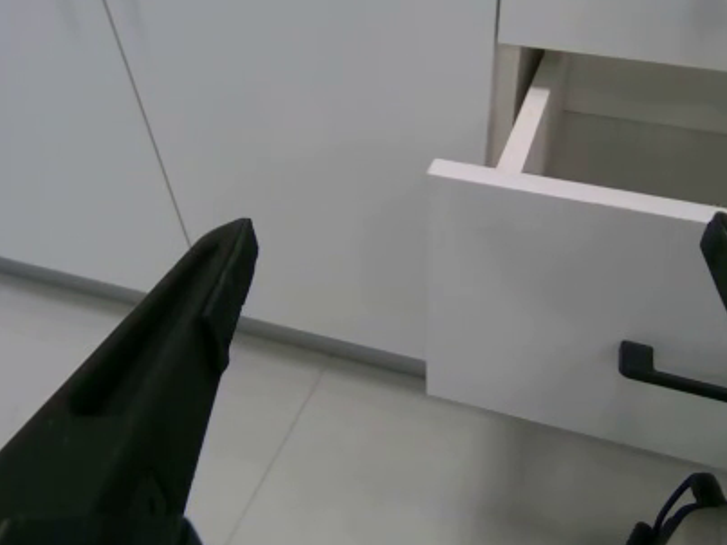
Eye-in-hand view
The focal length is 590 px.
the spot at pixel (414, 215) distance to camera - 620mm.
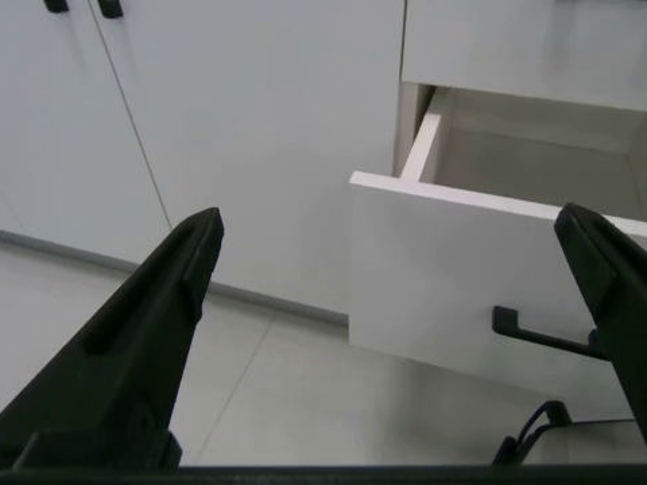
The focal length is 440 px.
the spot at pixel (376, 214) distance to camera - 353mm.
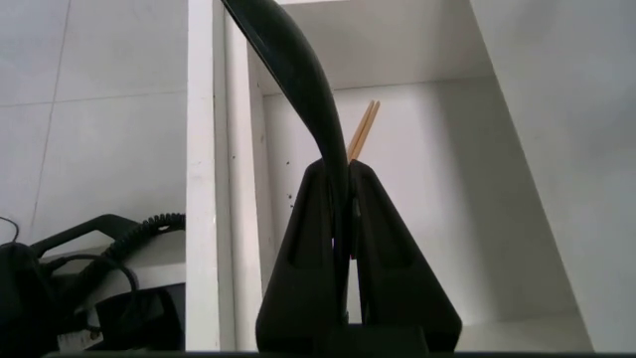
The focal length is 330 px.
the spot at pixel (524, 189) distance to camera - 361mm.
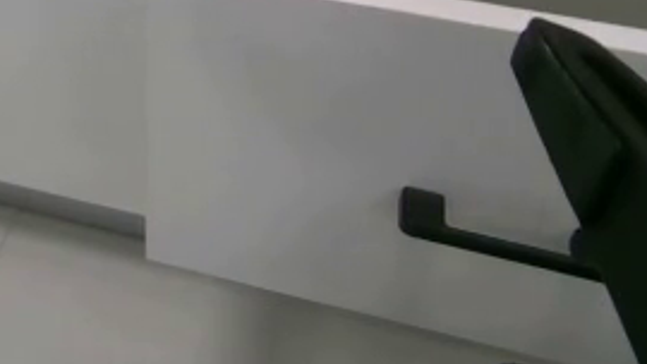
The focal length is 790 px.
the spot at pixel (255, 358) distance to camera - 780mm.
